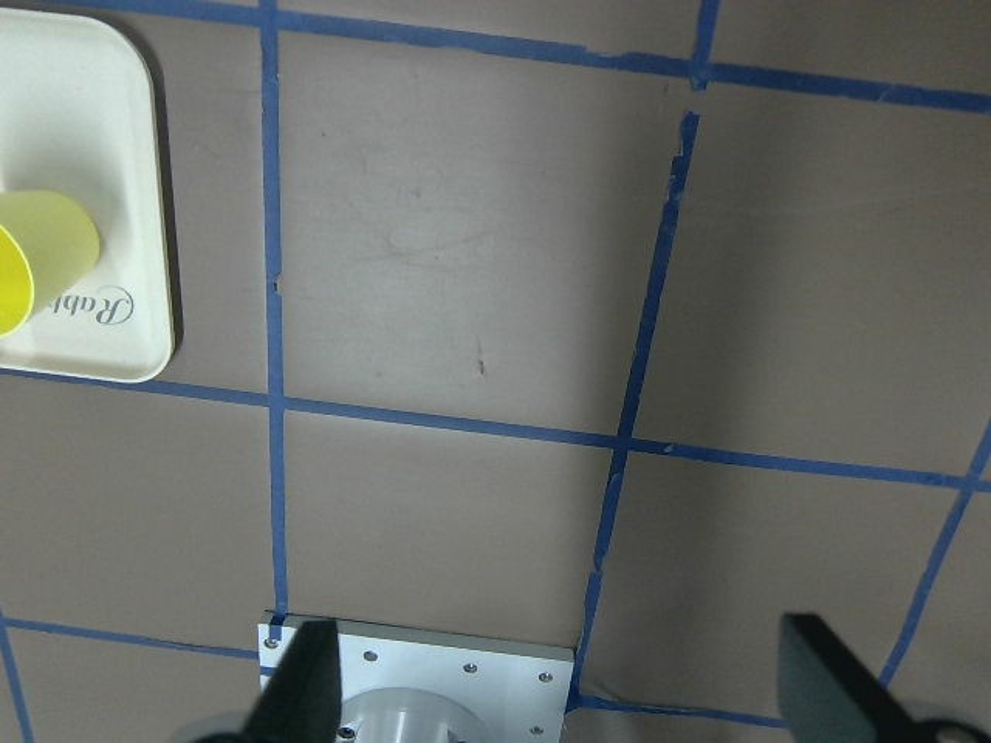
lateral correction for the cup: left: 266 millimeters
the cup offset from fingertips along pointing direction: 252 millimeters
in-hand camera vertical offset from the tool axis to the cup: up: 105 millimeters
